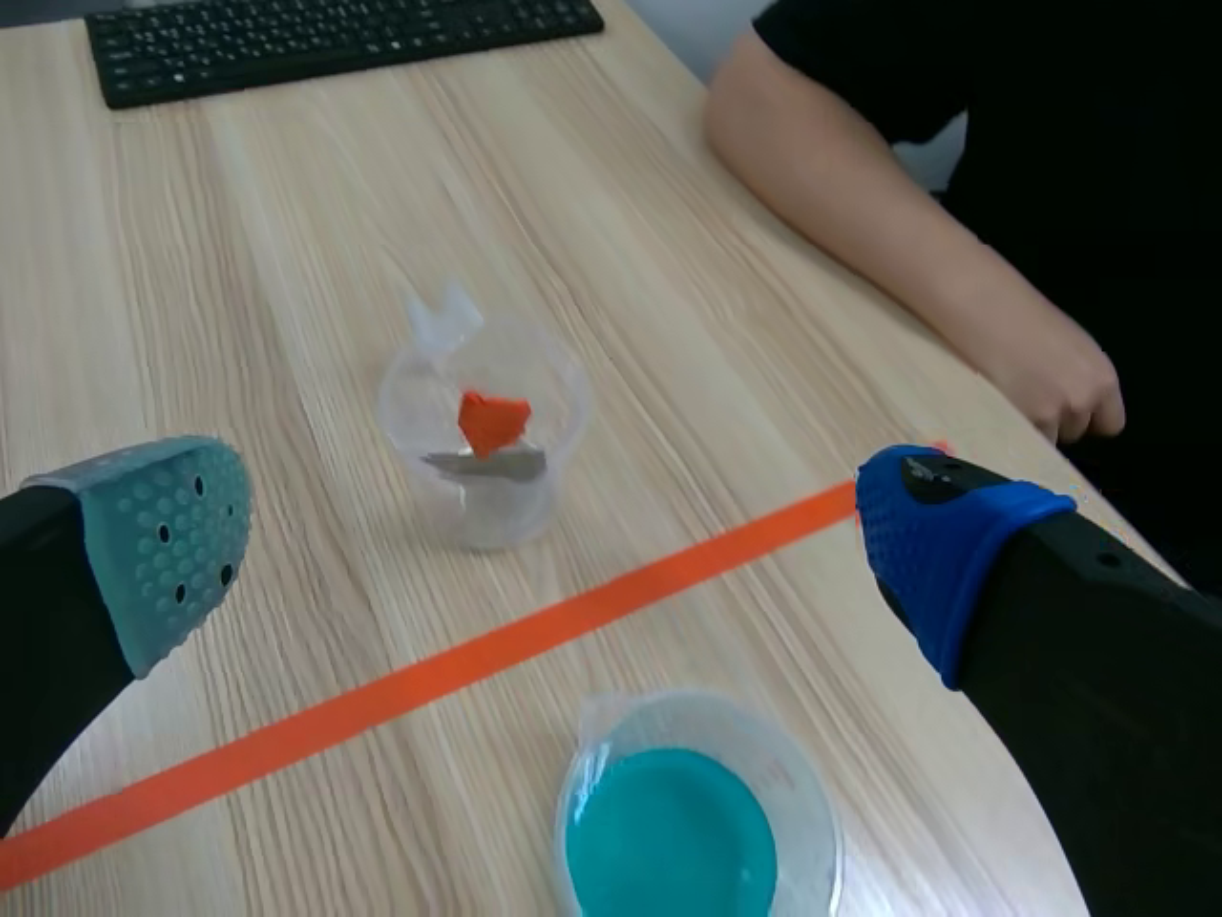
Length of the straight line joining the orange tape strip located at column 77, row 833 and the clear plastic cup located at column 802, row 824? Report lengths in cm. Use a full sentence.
From the orange tape strip located at column 77, row 833 to the clear plastic cup located at column 802, row 824 it is 29.0 cm.
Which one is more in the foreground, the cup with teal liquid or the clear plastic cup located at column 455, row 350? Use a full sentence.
Between the cup with teal liquid and the clear plastic cup located at column 455, row 350, the lens is nearest to the cup with teal liquid.
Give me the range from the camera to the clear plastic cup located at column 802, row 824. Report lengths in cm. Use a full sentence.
From the lens, the clear plastic cup located at column 802, row 824 is about 28.5 cm away.
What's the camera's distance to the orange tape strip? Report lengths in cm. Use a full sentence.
The z-distance from the camera to the orange tape strip is 29.7 cm.
